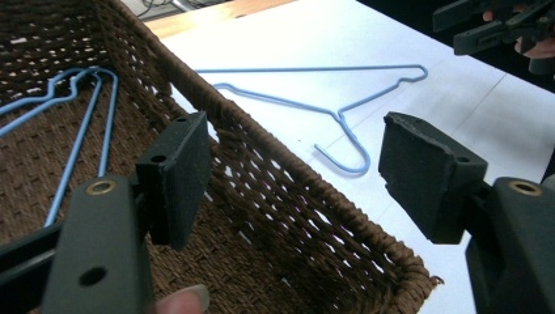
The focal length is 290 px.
### Which has more distance from the camera: the basket wall near column 275, row 190 or the surface at column 335, row 98?
The surface at column 335, row 98.

### Pick the nearer of the surface at column 274, row 293 and the surface at column 479, row 292.
The surface at column 479, row 292.

### Let me know the depth of the surface at column 28, row 41.
27.7 centimetres.

### depth of the surface at column 18, row 190
24.1 centimetres.

### What's the distance from my viewpoint to the surface at column 465, row 155?
8.0 centimetres.

### How far off is the surface at column 28, row 168 from whoever took this picture?
25.5 centimetres.

